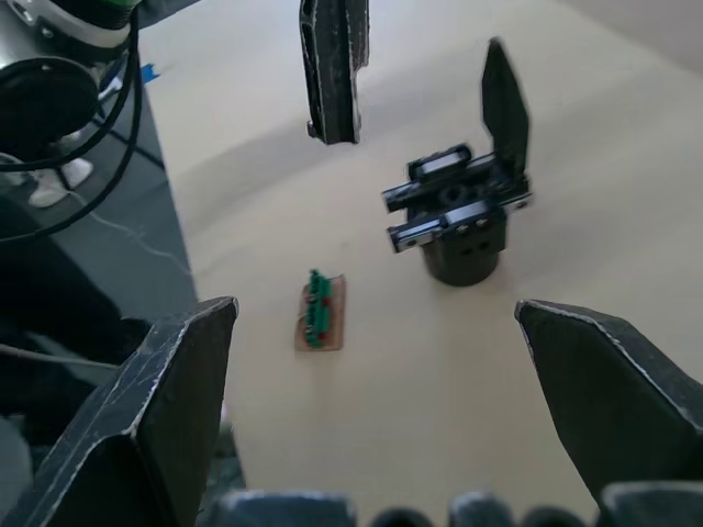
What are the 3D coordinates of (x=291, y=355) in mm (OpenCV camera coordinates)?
(-39, 61, 273)

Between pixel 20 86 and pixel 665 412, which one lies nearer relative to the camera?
pixel 665 412

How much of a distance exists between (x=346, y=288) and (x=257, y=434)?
106mm

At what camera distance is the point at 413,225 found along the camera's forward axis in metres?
0.23

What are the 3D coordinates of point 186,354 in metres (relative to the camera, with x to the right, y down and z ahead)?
(-0.028, 0.016, 0.073)

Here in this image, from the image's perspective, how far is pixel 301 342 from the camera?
276 millimetres

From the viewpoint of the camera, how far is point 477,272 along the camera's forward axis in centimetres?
25.7

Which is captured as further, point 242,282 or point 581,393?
point 242,282

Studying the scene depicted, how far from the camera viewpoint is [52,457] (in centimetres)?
5.6

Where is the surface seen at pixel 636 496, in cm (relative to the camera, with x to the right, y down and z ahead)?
(3.2, 2.6, 4.7)

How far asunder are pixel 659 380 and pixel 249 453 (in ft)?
0.76

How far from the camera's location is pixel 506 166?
21.8 centimetres

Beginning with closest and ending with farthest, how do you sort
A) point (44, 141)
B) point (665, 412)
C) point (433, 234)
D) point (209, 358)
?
point (665, 412) < point (209, 358) < point (433, 234) < point (44, 141)

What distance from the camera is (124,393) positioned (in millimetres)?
63

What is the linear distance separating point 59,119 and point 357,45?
9.96 inches

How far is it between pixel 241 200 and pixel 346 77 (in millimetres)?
252

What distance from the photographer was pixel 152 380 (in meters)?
0.07

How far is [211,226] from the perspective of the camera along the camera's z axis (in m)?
0.36

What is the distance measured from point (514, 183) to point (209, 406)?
0.19 metres

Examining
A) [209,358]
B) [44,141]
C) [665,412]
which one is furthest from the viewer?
[44,141]

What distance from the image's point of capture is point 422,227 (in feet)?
0.74

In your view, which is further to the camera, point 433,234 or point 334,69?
point 433,234
